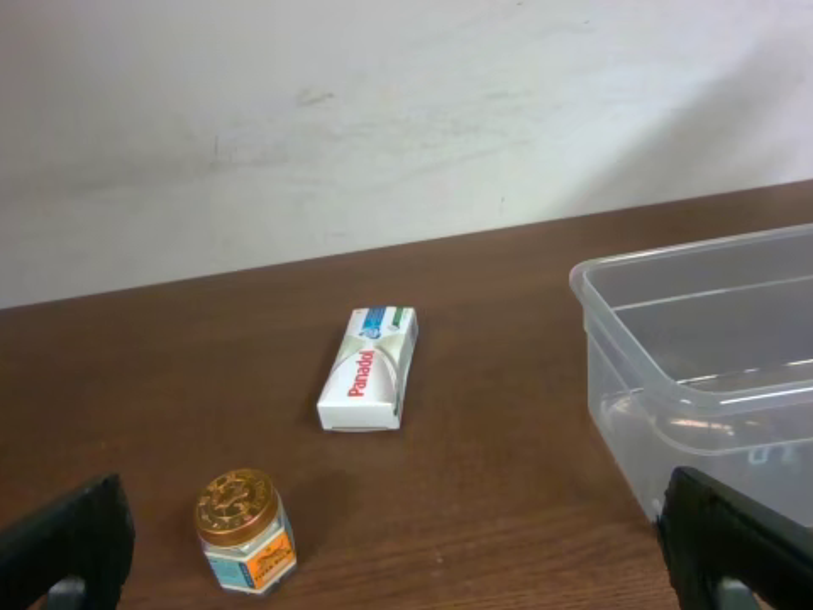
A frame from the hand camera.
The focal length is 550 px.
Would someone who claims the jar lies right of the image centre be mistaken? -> yes
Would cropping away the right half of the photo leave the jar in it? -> yes
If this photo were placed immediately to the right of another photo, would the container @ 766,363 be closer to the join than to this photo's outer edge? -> no
